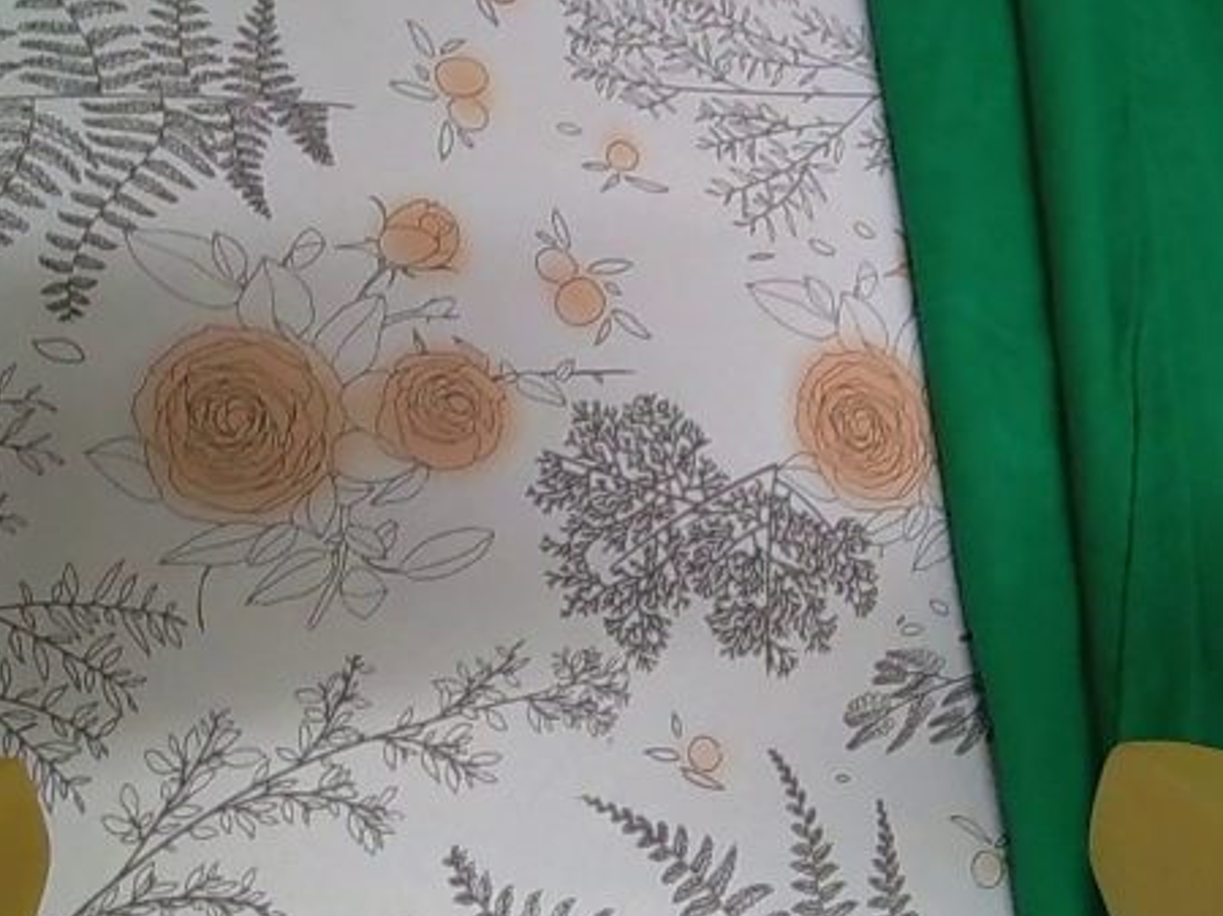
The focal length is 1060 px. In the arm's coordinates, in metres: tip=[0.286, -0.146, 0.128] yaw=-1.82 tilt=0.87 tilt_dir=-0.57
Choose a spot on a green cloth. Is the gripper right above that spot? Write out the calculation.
Green cloth: pixel (1164, 335)
Spot straight below the gripper: (349, 809)
Offset right in the picture ≈ 0.216 m
Offset up in the picture ≈ 0.120 m
Picture right, in the arm's axes = (cos(yaw), sin(yaw)) = (cos(-1.82), sin(-1.82)) = (-0.247, -0.969)
Picture up, in the arm's axes = (-sin(yaw), cos(yaw)) = (0.969, -0.247)
Move = offset right × picture right + offset up × picture up = 0.216 × (-0.247, -0.969) + 0.120 × (0.969, -0.247) = (0.063, -0.239) m
New position = tip + move = (0.286, -0.146) + (0.063, -0.239) = (0.349, -0.385) m
Length of the move = √(0.063² + (-0.239)²) = 0.247 m
Lined up (within 0.02 m)? 0.247 ≥ 0.02, so no
